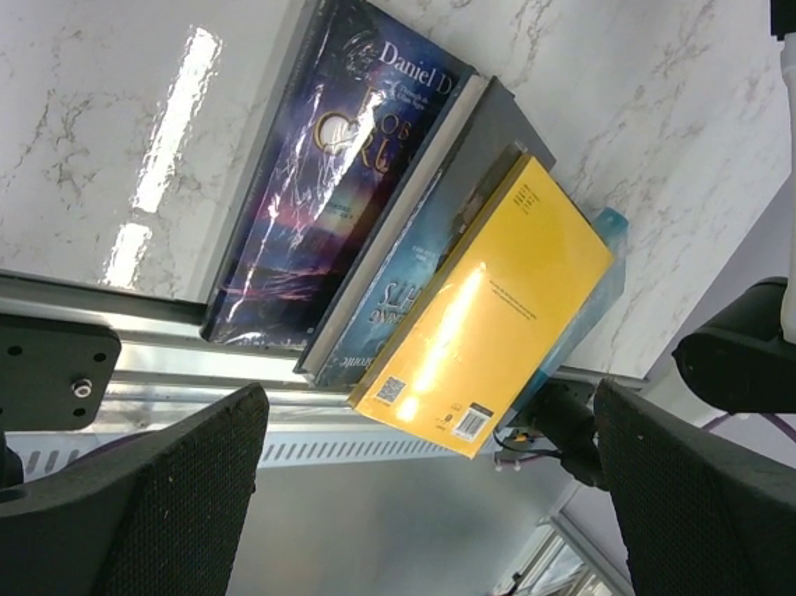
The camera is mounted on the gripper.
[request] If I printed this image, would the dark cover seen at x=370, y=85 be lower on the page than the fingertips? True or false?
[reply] False
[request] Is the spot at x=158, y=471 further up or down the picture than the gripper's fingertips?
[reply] Down
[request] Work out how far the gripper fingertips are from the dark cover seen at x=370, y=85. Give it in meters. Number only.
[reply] 0.22
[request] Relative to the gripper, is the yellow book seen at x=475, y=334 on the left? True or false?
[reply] False
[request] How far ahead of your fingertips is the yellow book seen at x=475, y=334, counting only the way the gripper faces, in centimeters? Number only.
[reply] 17
